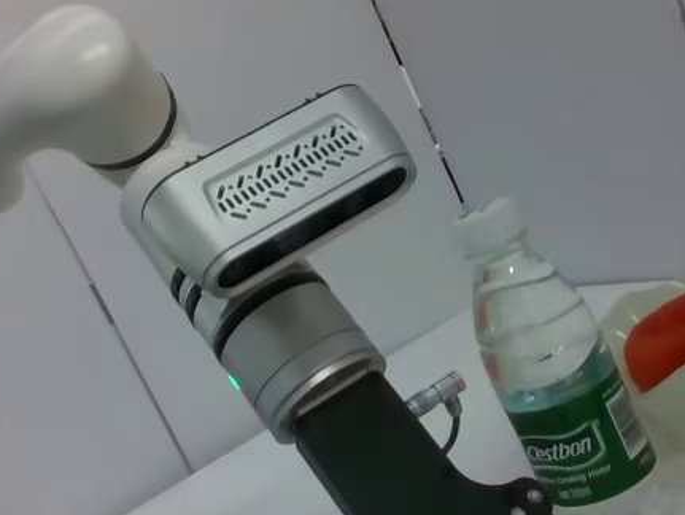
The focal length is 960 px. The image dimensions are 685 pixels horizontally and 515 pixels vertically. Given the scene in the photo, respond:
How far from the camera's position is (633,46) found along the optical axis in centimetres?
76.8

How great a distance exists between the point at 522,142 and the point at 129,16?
0.41m

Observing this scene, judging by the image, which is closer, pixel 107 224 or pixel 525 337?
pixel 525 337

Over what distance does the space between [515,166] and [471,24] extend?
0.15 meters

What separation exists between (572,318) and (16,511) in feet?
2.19

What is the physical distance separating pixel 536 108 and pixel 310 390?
23.96 inches

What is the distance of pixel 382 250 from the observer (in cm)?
108.2

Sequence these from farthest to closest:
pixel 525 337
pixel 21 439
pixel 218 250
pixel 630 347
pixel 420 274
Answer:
pixel 420 274 → pixel 21 439 → pixel 630 347 → pixel 525 337 → pixel 218 250

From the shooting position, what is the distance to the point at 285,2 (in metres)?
1.03

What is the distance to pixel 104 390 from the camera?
0.97 m

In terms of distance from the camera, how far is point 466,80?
3.242ft

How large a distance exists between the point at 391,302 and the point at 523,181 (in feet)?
0.68

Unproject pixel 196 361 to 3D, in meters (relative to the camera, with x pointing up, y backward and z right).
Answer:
(-0.109, -1.001, -0.152)

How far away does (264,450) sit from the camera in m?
0.94

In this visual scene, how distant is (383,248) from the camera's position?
3.552 ft

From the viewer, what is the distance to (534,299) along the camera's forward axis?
45.5cm

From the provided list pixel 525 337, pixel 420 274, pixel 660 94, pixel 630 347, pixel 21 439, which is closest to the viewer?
pixel 525 337

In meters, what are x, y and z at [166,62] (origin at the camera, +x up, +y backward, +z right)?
(0.196, -0.990, -0.177)

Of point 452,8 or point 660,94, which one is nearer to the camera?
point 660,94

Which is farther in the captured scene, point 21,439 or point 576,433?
point 21,439

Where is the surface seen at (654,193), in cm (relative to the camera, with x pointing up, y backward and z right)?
(5.5, -82.7, 26.7)

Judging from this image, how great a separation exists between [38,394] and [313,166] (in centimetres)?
67.2

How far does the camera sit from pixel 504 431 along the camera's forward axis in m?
0.70
